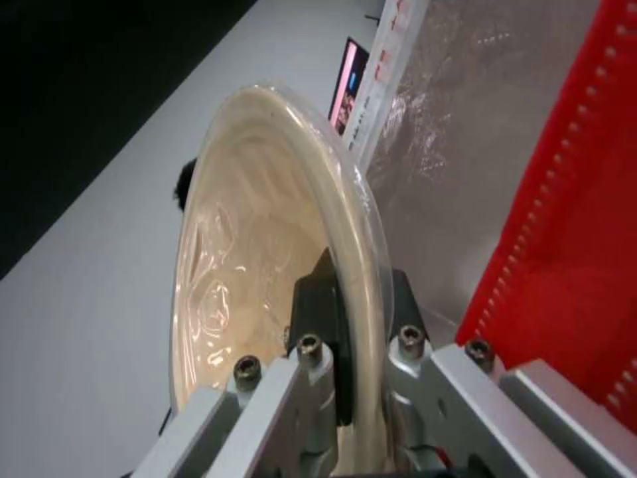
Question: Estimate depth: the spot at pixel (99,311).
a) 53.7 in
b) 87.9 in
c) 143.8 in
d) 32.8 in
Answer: b) 87.9 in

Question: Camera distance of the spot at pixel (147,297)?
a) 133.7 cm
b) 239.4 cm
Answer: b) 239.4 cm

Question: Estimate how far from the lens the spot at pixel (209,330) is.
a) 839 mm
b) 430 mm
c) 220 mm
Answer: c) 220 mm

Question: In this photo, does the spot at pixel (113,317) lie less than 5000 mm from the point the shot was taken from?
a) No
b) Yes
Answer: b) Yes

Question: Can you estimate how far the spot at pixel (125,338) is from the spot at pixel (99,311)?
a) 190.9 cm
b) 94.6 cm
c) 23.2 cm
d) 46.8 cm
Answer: c) 23.2 cm

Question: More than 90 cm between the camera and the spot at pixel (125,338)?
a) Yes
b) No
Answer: a) Yes

